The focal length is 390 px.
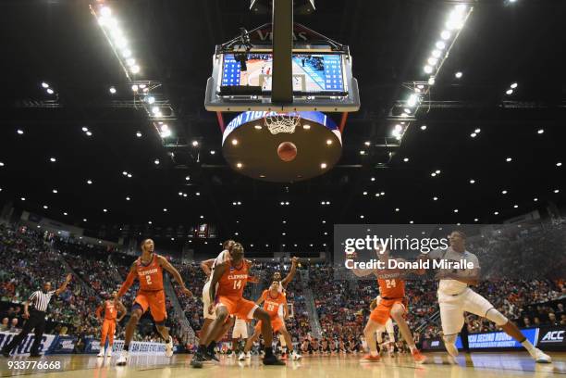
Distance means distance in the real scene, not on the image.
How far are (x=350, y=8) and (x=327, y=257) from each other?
3036 cm

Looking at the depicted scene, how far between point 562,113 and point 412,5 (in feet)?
24.7

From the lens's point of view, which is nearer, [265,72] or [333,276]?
[265,72]

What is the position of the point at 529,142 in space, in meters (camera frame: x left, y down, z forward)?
(-9.68, -1.83, 15.18)

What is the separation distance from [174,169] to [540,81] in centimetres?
1443

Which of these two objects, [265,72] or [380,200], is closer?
[265,72]

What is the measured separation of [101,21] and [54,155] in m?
10.7

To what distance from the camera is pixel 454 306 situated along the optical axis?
512 cm

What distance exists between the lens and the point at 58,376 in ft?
10.5

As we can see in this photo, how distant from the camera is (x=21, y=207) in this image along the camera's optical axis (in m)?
25.5

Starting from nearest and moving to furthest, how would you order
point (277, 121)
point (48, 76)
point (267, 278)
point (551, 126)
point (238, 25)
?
point (277, 121), point (238, 25), point (48, 76), point (551, 126), point (267, 278)

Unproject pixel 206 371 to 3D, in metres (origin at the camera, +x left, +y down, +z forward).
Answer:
(0.80, 1.91, 4.04)

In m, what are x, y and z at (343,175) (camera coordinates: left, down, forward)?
(-2.90, -0.64, 18.52)

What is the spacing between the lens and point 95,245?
3108cm

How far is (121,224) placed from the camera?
30.4 meters

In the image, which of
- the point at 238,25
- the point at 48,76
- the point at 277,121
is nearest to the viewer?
the point at 277,121

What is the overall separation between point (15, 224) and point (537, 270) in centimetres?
3125

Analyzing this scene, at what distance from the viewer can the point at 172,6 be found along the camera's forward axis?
902 centimetres

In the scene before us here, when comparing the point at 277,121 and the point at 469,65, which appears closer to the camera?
the point at 277,121

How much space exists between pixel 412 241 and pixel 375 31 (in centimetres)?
2253

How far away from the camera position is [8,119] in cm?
1382

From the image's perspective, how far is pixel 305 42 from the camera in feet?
17.5

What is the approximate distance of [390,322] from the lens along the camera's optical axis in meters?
10.3
